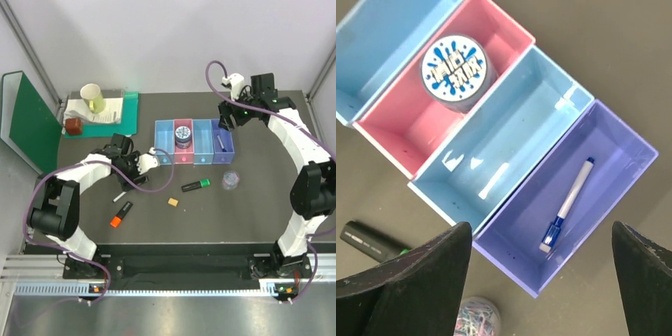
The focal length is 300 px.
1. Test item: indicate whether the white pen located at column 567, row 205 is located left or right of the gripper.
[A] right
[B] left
[A]
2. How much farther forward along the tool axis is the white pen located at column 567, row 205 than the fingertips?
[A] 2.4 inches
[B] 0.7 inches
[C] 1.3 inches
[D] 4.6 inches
[D]
